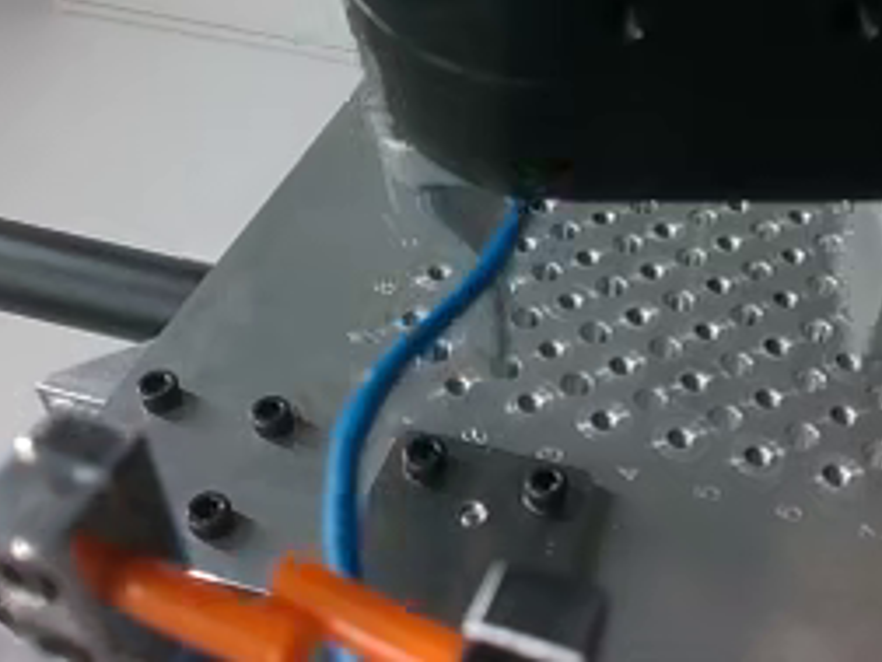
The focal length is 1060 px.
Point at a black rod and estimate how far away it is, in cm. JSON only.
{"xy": [61, 278], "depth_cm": 34.6}
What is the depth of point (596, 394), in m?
0.282
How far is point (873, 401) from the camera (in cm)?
28.9
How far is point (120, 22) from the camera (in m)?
1.713
